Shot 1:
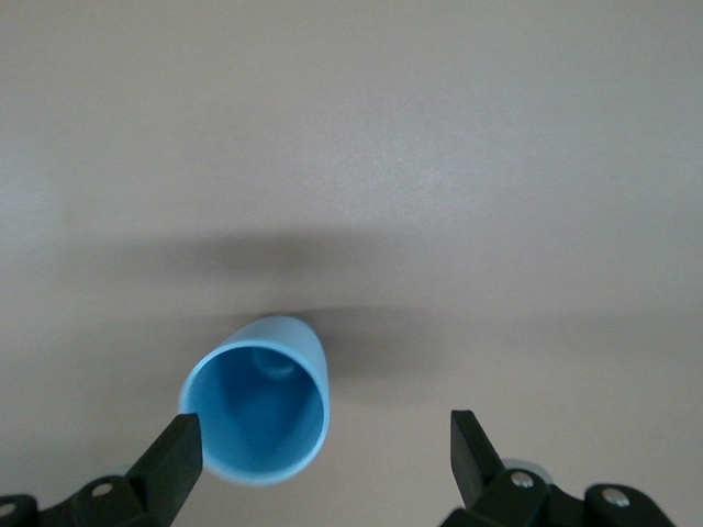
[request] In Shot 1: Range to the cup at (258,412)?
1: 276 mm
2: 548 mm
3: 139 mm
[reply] 1
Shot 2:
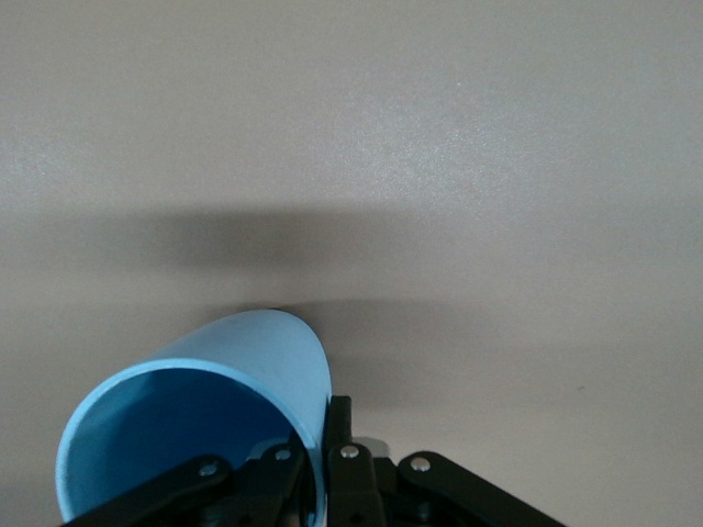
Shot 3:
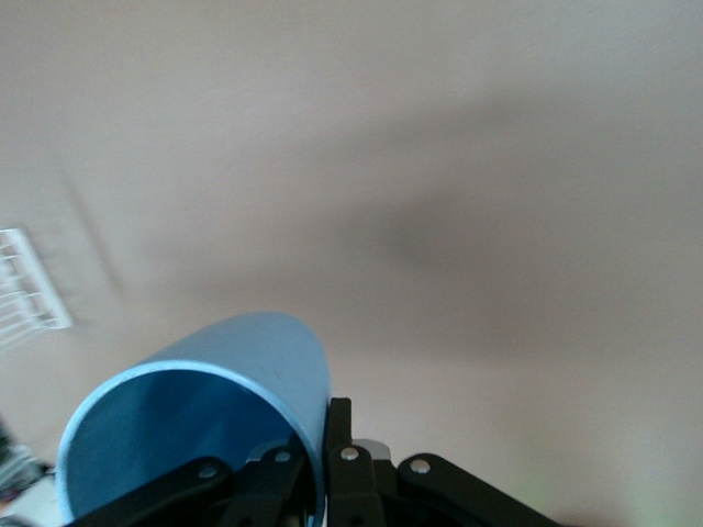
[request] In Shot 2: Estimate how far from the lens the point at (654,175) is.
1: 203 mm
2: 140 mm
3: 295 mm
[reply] 1
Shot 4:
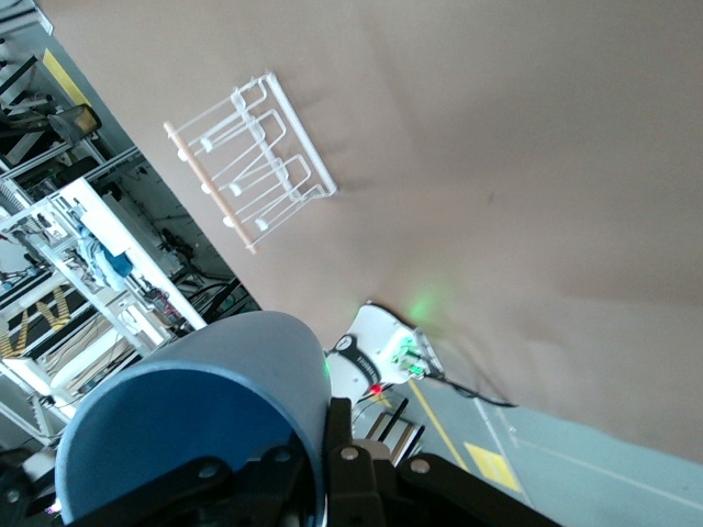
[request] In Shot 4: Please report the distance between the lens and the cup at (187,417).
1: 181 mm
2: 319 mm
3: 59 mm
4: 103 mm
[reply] 1
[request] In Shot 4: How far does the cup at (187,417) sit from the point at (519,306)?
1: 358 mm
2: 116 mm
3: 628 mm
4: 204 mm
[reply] 3
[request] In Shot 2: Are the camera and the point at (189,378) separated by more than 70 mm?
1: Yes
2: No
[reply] 1
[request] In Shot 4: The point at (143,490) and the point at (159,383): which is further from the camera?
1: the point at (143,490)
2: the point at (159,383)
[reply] 2
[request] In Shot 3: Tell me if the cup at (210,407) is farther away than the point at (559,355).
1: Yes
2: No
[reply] 2
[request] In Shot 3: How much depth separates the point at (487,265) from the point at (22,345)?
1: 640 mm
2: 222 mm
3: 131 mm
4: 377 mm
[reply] 1
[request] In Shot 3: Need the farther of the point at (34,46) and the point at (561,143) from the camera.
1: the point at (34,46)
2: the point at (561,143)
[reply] 1
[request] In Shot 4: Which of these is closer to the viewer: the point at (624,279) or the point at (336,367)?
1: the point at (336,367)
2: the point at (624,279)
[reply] 2
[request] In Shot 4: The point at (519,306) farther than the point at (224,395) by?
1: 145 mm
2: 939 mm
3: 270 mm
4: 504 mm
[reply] 4
